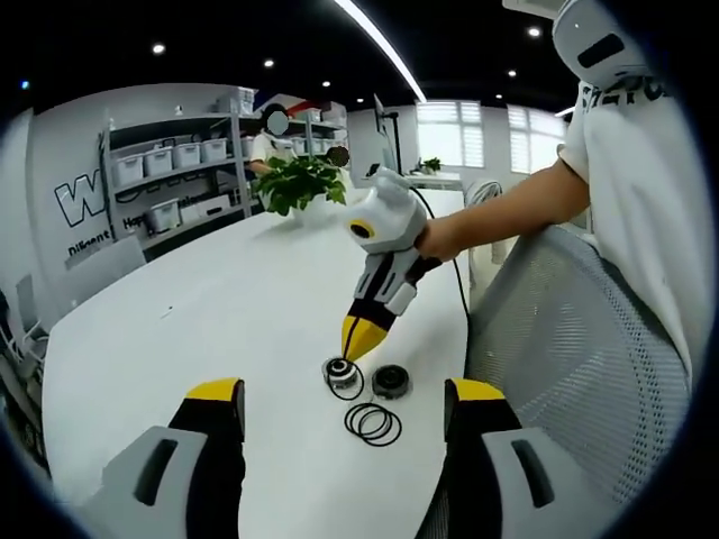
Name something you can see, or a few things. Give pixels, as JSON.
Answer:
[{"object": "mesh chair", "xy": [562, 338]}, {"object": "loose rings", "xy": [373, 422]}]

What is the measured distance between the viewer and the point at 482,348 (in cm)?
28.5

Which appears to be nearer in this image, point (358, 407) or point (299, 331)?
point (358, 407)

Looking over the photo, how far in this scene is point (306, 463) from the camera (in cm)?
17.1

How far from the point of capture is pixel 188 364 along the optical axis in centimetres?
28.7

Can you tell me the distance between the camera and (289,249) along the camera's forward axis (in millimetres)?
704

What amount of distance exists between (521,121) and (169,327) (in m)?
6.316

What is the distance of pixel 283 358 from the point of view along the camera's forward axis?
0.305m

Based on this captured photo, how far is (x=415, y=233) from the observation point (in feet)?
0.781

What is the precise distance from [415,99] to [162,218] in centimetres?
561.1

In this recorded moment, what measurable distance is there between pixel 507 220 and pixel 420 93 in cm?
527.9

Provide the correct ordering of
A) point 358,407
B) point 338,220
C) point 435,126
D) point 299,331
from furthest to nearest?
point 435,126 > point 338,220 > point 299,331 > point 358,407

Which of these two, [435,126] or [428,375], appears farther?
[435,126]

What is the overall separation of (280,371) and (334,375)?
8.2 centimetres

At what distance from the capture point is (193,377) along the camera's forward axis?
26.3cm

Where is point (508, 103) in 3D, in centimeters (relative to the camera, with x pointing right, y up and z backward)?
(348.4, 385.9, -348.8)

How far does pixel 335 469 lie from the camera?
6.51 inches

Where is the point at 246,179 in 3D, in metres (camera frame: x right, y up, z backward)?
(-1.232, 1.085, -2.371)
